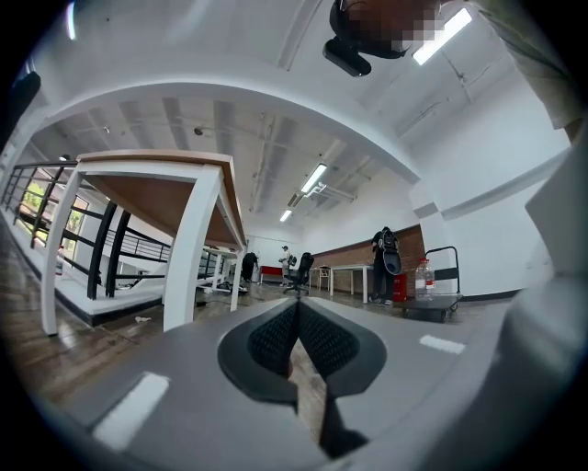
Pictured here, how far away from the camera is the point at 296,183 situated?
1472.5cm

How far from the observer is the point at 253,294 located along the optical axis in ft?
27.897

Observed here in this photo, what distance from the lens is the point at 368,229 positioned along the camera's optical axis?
10.956 metres

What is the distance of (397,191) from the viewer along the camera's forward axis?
345.13 inches

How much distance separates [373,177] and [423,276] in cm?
982.3

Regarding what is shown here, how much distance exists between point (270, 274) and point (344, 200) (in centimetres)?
1332.7

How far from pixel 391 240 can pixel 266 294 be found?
896.0 cm

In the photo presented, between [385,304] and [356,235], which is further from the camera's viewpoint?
[356,235]

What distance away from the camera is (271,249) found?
1987.6cm

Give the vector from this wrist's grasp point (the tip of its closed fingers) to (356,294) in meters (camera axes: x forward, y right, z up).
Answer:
(10.730, 5.216, -5.414)

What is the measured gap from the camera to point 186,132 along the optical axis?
8.605 m

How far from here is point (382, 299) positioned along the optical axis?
7225 mm

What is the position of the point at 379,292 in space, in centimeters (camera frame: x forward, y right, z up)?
(729.6, 506.2, -373.2)

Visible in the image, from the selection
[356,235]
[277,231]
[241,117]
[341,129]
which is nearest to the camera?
[341,129]

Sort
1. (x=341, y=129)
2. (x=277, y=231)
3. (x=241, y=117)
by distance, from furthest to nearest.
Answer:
(x=277, y=231), (x=241, y=117), (x=341, y=129)

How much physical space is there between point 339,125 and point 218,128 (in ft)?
31.315

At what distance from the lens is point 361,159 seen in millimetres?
9926

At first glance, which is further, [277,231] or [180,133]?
[277,231]

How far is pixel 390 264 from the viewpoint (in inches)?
276.04

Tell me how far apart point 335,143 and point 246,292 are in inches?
491.55

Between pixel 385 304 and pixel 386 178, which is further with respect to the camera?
pixel 386 178

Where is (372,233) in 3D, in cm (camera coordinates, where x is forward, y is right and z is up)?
(1055.1, 623.1, -14.2)

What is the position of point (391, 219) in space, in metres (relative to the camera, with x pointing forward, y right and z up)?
(8.998, 6.978, 0.882)

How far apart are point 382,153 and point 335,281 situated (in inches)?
495.31

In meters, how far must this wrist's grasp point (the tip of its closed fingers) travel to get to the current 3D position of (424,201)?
9.719

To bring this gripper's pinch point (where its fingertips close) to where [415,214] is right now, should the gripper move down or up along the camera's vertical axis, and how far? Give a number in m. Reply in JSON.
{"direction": "up", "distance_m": 1.116}

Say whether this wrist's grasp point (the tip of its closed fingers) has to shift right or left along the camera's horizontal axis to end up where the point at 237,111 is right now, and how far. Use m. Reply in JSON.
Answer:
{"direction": "left", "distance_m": 4.189}
